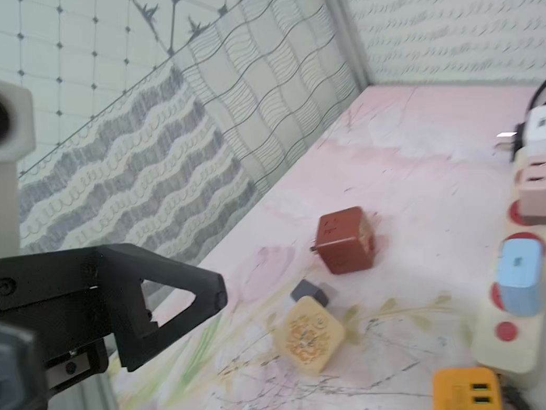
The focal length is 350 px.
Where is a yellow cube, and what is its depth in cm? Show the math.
Location: (308, 342)
Endpoints: (289, 358), (330, 313)
Apparent size = sqrt((330 - 289)**2 + (358 - 313)**2) = 61 px
Physical size ~ 5.6 cm
Distance = focal length * physical size / apparent size = 350 * 5.6 / 61 = 32.1 cm
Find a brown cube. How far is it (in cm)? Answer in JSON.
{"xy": [344, 239], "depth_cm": 41.1}
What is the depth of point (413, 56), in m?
0.67
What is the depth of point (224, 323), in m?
0.51
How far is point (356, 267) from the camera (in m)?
0.44
